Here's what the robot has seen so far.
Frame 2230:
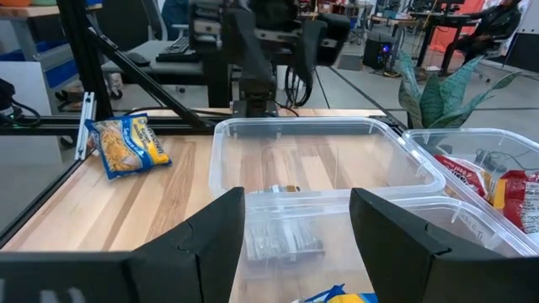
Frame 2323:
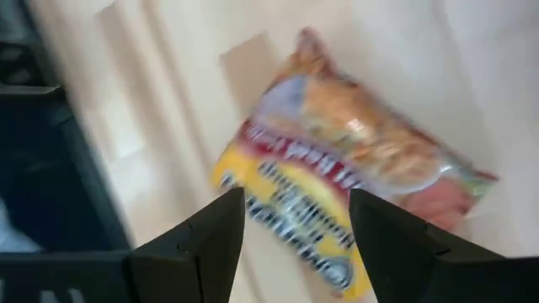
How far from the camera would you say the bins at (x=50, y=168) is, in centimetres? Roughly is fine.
25 centimetres
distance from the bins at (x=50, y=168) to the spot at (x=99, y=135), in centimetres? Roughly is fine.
7 centimetres
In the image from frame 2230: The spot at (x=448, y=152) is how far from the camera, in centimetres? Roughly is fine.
42 centimetres
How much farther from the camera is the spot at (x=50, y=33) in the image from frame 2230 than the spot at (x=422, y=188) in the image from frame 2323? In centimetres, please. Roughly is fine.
267 centimetres
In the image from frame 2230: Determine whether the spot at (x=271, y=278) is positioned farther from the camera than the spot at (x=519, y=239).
Yes
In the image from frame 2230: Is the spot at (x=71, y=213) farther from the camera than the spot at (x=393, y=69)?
No
